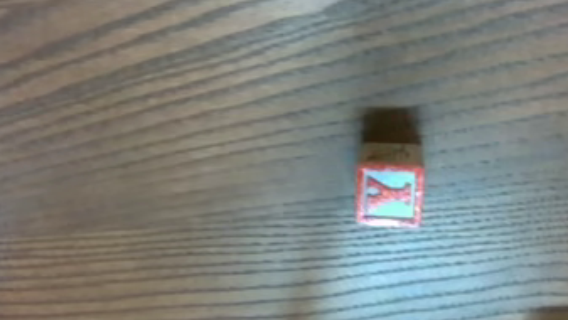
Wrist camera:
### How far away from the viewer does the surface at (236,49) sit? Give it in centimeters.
approx. 26.2 centimeters

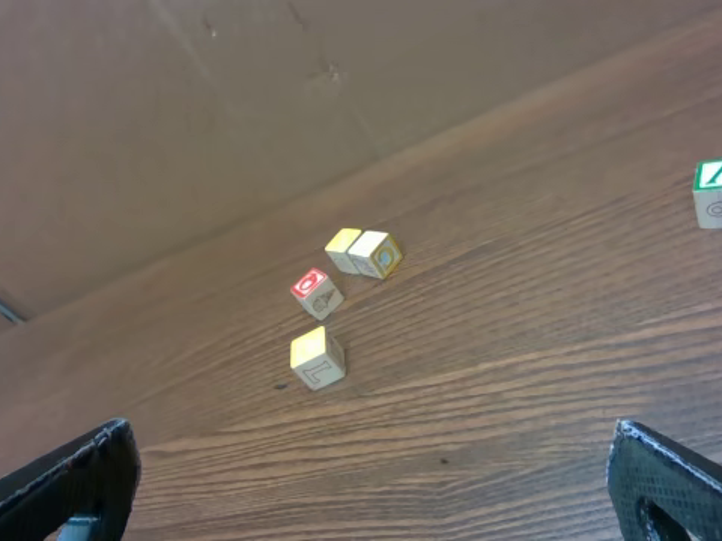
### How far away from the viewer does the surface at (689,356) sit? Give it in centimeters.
approx. 24.4 centimeters

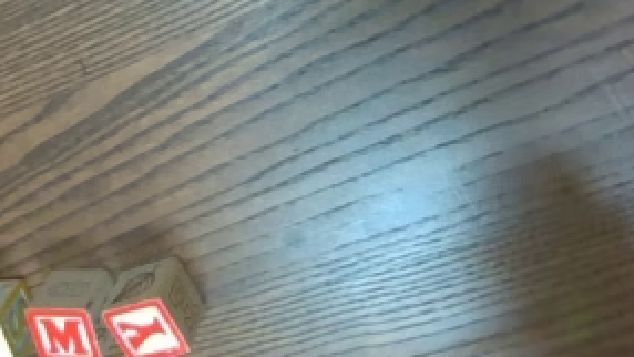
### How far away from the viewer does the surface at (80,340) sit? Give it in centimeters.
approx. 30.4 centimeters

